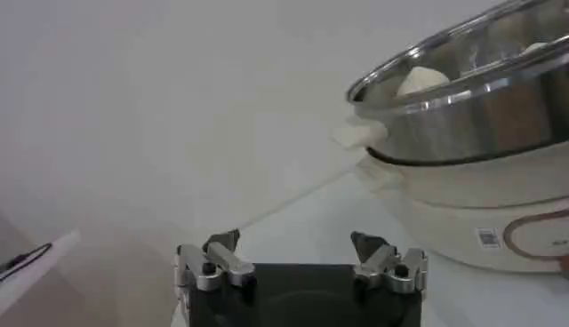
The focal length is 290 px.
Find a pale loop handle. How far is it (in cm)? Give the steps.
Pixel: (360, 131)
Endpoints: (331, 139), (383, 124)
Size in the image = sqrt((383 - 331)^2 + (139 - 124)^2) = 54 px
Real size: about 6.0 cm
Distance = focal length * real size / size in the image = 290 * 6.0 / 54 = 32.2 cm
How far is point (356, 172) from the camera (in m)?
0.380
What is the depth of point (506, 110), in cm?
22.0
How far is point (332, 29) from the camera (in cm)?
60.5
